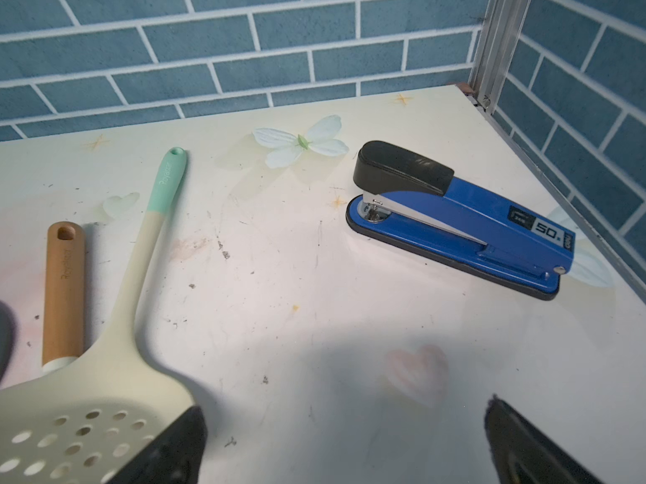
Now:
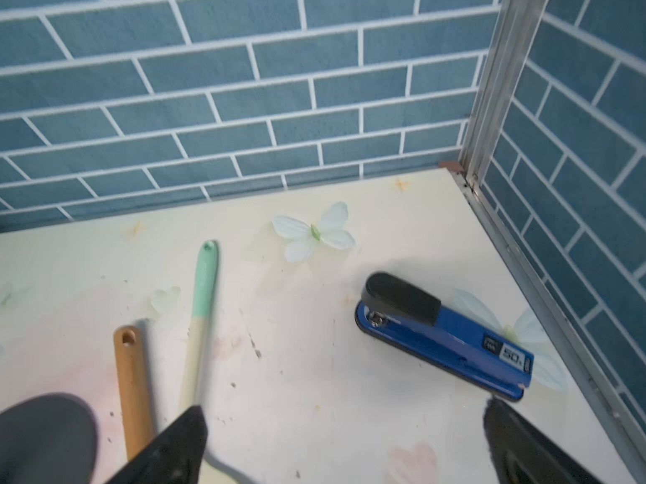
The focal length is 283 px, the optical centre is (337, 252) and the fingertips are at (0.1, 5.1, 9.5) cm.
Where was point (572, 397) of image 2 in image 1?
[621, 294]
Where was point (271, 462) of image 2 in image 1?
[232, 366]
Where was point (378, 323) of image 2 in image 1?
[375, 219]
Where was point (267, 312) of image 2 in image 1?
[240, 215]
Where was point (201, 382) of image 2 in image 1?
[151, 280]
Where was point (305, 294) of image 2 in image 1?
[287, 197]
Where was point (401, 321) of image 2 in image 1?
[403, 205]
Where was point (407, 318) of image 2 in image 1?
[408, 191]
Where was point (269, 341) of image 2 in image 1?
[240, 243]
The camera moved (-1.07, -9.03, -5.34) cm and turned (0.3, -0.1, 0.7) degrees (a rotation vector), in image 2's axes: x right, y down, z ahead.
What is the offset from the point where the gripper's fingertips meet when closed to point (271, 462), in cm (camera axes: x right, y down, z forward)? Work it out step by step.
Match in image 1: (232, 366)
Lens distortion: small, but non-square pixels can throw off triangulation
Depth by eye: about 22.7 cm
Right of the camera: about -5.4 cm
Down from the camera: about 15.7 cm
From the fingertips = (right, down, depth) - fingertips = (-5.4, 15.7, 22.7) - (0.1, 5.1, 9.5) = (-5.5, 10.6, 13.2) cm
If I closed now, would that point be between the fingertips? no
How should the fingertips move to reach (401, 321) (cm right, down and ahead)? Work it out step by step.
Match in image 1: (403, 205)
Lens distortion: small
With the camera's turn undone = (403, 205) rotated by (-0.3, 0.1, -0.7) degrees = (403, 206)
Disparity in y = 206 - 321 = -115 px
Pixels from centre = 206 - 252 = -46 px
Depth = (focal length * move down - pixels from centre * move ahead) / disparity = (283 * (-9.03) - (-46) * (-5.34)) / (-115) = (-2555.49 - 245.64) / (-115) = -2801.13 / (-115) = 24.4 cm
Right of the camera: about 5.5 cm
Down from the camera: about 5.5 cm
From the fingertips = (right, down, depth) - fingertips = (5.5, 5.5, 24.4) - (0.1, 5.1, 9.5) = (5.4, 0.4, 14.9) cm
If I closed now, would that point be between the fingertips? no
